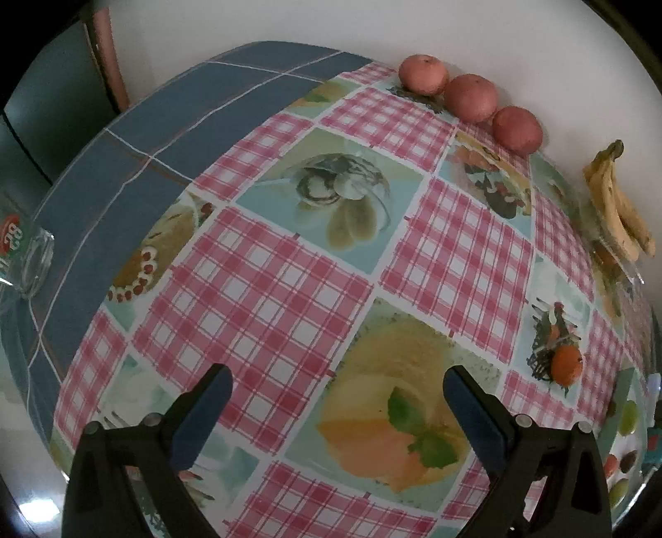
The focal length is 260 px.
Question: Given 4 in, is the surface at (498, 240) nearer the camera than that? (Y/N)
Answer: N

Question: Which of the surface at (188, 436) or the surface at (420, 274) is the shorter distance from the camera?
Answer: surface at (188, 436)

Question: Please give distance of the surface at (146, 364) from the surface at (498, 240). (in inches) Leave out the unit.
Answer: 11.4

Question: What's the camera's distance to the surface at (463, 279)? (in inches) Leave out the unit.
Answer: 6.8

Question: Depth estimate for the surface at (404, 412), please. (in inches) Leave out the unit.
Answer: 5.4

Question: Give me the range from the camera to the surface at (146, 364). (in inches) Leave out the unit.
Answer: 5.0

